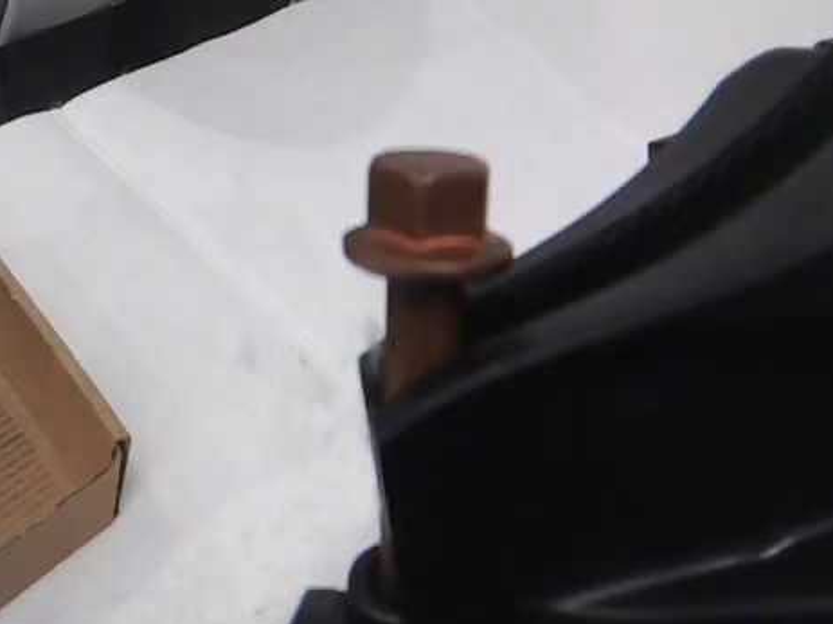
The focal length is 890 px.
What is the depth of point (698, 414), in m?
0.09
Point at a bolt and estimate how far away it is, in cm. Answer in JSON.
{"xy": [427, 213], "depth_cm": 8.5}
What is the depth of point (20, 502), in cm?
30.7
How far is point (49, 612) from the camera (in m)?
0.30
